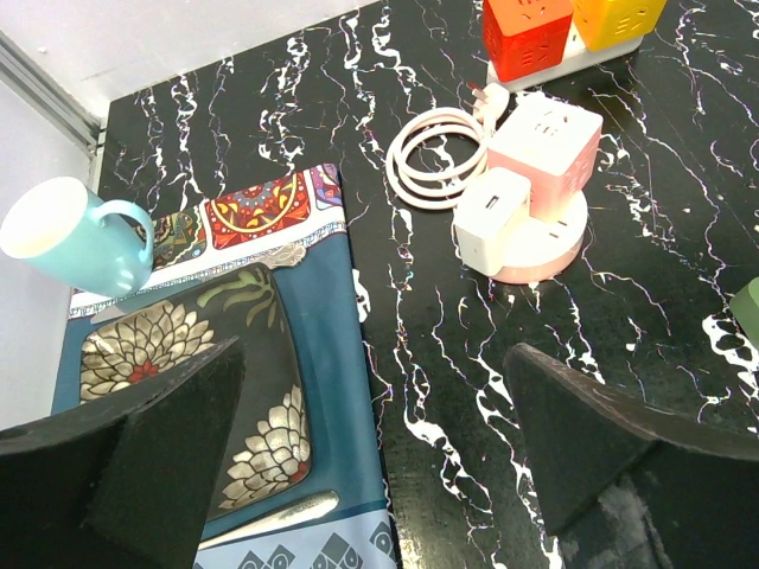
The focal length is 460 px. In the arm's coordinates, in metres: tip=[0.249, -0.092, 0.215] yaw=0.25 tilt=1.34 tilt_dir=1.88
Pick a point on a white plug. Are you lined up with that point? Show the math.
White plug: pixel (493, 206)
Where the gripper would land, going straight down: (448, 445)
Error right in the picture ≈ 0.048 m
Error up in the picture ≈ 0.137 m
Picture right, in the arm's axes = (cos(yaw), sin(yaw)) = (cos(0.25), sin(0.25)) = (0.969, 0.247)
Picture up, in the arm's axes = (-sin(yaw), cos(yaw)) = (-0.247, 0.969)
Move = error right * picture right + error up * picture up = 0.048 * (0.969, 0.247) + 0.137 * (-0.247, 0.969) = (0.013, 0.145) m
New position = tip + move = (0.249, -0.092) + (0.013, 0.145) = (0.262, 0.053) m
Length of the move = sqrt(0.013^2 + 0.145^2) = 0.146 m
Lined up (within 0.02 m)? 0.146 >= 0.02, so no
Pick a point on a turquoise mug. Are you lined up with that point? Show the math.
Turquoise mug: pixel (64, 213)
Where the gripper would land, going straight down: (448, 445)
Error right in the picture ≈ -0.317 m
Error up in the picture ≈ 0.192 m
Picture right, in the arm's axes = (cos(yaw), sin(yaw)) = (cos(0.25), sin(0.25)) = (0.969, 0.247)
Picture up, in the arm's axes = (-sin(yaw), cos(yaw)) = (-0.247, 0.969)
Move = error right * picture right + error up * picture up = -0.317 * (0.969, 0.247) + 0.192 * (-0.247, 0.969) = (-0.355, 0.108) m
New position = tip + move = (0.249, -0.092) + (-0.355, 0.108) = (-0.106, 0.016) m
Length of the move = sqrt((-0.355)^2 + 0.108^2) = 0.371 m
Lined up (within 0.02 m)? 0.371 >= 0.02, so no
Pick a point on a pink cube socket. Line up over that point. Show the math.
Pink cube socket: pixel (547, 142)
Where the gripper would land, going straight down: (448, 445)
Error right in the picture ≈ 0.089 m
Error up in the picture ≈ 0.182 m
Picture right, in the arm's axes = (cos(yaw), sin(yaw)) = (cos(0.25), sin(0.25)) = (0.969, 0.247)
Picture up, in the arm's axes = (-sin(yaw), cos(yaw)) = (-0.247, 0.969)
Move = error right * picture right + error up * picture up = 0.089 * (0.969, 0.247) + 0.182 * (-0.247, 0.969) = (0.041, 0.198) m
New position = tip + move = (0.249, -0.092) + (0.041, 0.198) = (0.290, 0.106) m
Length of the move = sqrt(0.041^2 + 0.198^2) = 0.202 m
Lined up before the move (within 0.02 m)? 0.202 >= 0.02, so no
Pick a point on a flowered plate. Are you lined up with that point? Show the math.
Flowered plate: pixel (267, 456)
Where the gripper would land, going straight down: (448, 445)
Error right in the picture ≈ -0.133 m
Error up in the picture ≈ -0.006 m
Picture right, in the arm's axes = (cos(yaw), sin(yaw)) = (cos(0.25), sin(0.25)) = (0.969, 0.247)
Picture up, in the arm's axes = (-sin(yaw), cos(yaw)) = (-0.247, 0.969)
Move = error right * picture right + error up * picture up = -0.133 * (0.969, 0.247) + (-0.006) * (-0.247, 0.969) = (-0.127, -0.039) m
New position = tip + move = (0.249, -0.092) + (-0.127, -0.039) = (0.122, -0.131) m
Length of the move = sqrt((-0.127)^2 + (-0.039)^2) = 0.133 m
Lined up (within 0.02 m)? 0.133 >= 0.02, so no
